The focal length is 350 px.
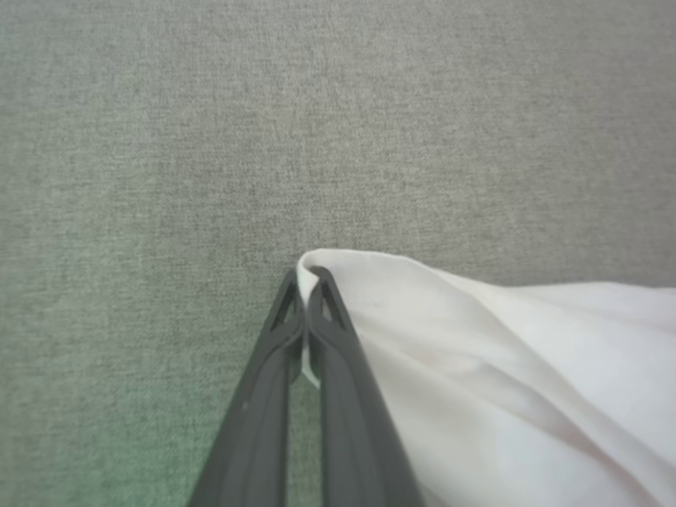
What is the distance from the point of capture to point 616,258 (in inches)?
4.79

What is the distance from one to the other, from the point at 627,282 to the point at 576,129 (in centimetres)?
5.7

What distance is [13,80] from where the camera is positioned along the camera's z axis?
106mm

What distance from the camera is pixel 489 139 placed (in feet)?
0.41

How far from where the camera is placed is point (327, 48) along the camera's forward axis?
12.6cm

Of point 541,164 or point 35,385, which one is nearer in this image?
point 35,385

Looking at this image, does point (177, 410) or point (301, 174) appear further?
point (301, 174)

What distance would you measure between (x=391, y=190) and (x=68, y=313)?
0.10 m

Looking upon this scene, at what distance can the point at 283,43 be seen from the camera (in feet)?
0.41

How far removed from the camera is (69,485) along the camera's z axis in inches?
3.18

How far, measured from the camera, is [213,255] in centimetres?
9.9

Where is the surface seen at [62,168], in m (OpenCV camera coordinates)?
(-0.086, -0.027, 0.099)

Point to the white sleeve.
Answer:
(520, 366)

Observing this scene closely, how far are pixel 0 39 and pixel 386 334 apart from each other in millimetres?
169

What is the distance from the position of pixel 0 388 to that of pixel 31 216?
0.166ft

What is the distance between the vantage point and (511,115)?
0.425 feet

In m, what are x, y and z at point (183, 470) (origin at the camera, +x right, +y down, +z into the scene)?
(-0.042, 0.059, 0.086)
